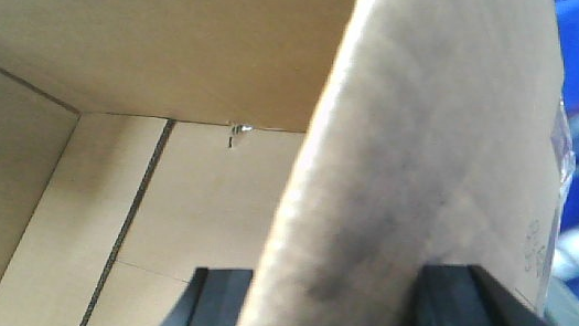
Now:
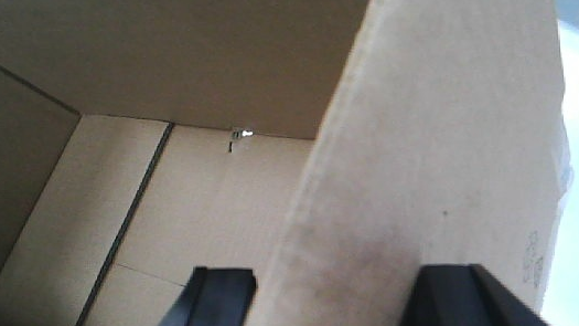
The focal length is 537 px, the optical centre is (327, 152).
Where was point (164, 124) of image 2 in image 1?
[164, 121]
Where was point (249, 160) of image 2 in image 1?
[250, 160]
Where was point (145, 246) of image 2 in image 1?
[146, 247]
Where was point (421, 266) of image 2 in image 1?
[420, 263]
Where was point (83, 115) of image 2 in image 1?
[82, 114]
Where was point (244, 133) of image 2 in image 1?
[243, 128]
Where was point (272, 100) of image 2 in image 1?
[272, 99]
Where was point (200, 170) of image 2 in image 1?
[200, 170]
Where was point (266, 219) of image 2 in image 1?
[267, 218]
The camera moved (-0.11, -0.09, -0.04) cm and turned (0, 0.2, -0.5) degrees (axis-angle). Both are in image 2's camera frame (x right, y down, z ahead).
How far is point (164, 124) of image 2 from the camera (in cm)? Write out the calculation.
Match in image 1: (164, 121)
Lens distortion: small
Without the rotation = (164, 121) rotated by (0, -0.2, 0.5) degrees = (162, 120)
Shift in y = 120 - 124 = -4 px, too small to triangulate
Depth ≈ 41.8 cm
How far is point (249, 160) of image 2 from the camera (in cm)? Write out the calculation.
Match in image 1: (250, 160)
Lens distortion: small
Without the rotation = (250, 160) rotated by (0, -0.2, 0.5) degrees = (248, 159)
Shift in x = 248 - 249 = -1 px, too small to triangulate
Depth ≈ 37.7 cm
